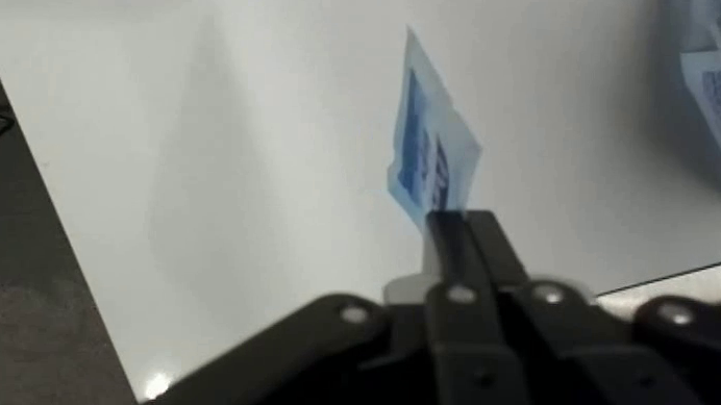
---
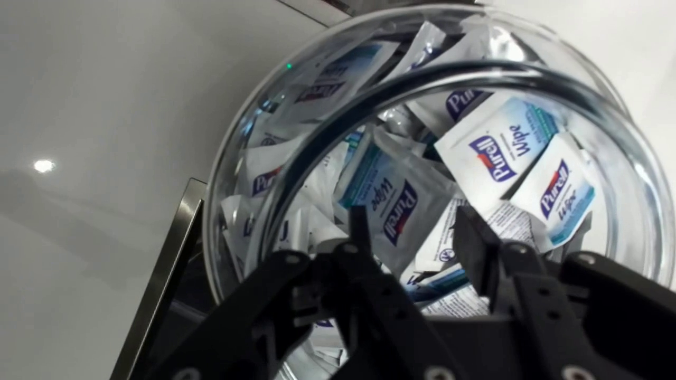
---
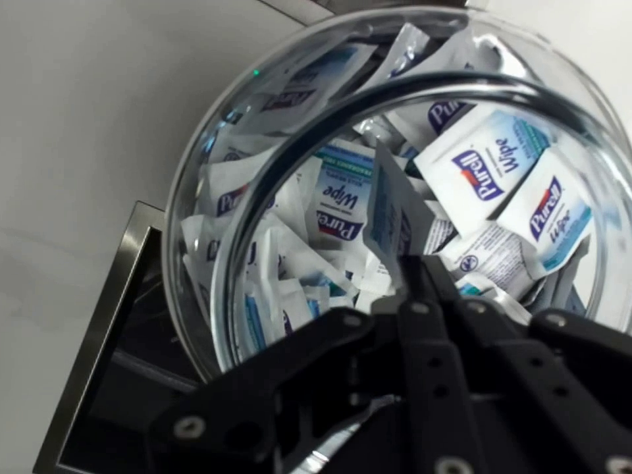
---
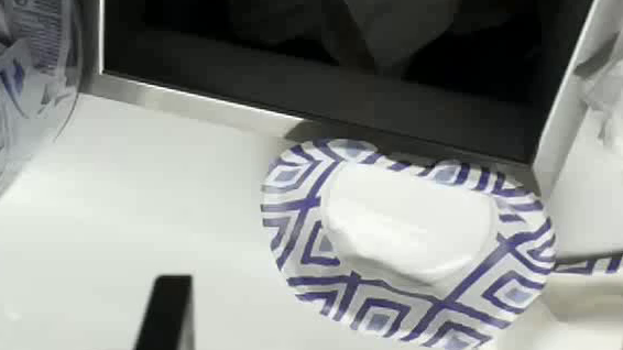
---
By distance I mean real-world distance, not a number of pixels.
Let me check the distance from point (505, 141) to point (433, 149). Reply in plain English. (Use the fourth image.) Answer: As the crow flies, point (505, 141) to point (433, 149) is 1.9 in.
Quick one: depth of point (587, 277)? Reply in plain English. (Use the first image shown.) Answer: The image puts point (587, 277) at a depth of 12.4 in.
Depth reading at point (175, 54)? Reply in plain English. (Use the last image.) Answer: Point (175, 54) appears at a camera distance of 20.0 in.
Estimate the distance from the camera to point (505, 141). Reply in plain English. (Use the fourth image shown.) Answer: The scene depth at point (505, 141) is 19.4 in.
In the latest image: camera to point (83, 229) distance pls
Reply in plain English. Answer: In camera coordinates, point (83, 229) has a depth of 21.3 in.
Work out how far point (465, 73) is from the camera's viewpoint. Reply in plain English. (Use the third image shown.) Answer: Point (465, 73) appears at a camera distance of 5.8 in.
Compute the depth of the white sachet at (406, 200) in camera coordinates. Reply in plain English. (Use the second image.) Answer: The white sachet at (406, 200) lies at roughly 6.9 in from the camera.
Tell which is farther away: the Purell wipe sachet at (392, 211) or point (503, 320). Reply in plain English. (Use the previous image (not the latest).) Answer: Of the Purell wipe sachet at (392, 211) and point (503, 320), the more remote from the camera is the Purell wipe sachet at (392, 211).
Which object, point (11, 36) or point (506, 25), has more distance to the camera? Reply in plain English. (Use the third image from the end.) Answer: From the camera's viewpoint, the farther of point (11, 36) and point (506, 25) is point (11, 36).
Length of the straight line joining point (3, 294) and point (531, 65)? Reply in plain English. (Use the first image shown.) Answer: Going straight from point (3, 294) to point (531, 65) covers 48.6 in.
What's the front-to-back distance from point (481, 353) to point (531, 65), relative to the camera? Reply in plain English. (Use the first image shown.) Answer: The range offset of point (531, 65) beyond point (481, 353) is 7.3 in.
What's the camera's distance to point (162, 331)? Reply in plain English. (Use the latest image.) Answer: The range from the camera to point (162, 331) is 5.1 in.
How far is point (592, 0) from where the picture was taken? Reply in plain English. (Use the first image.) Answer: The z-distance from the camera to point (592, 0) is 11.1 in.
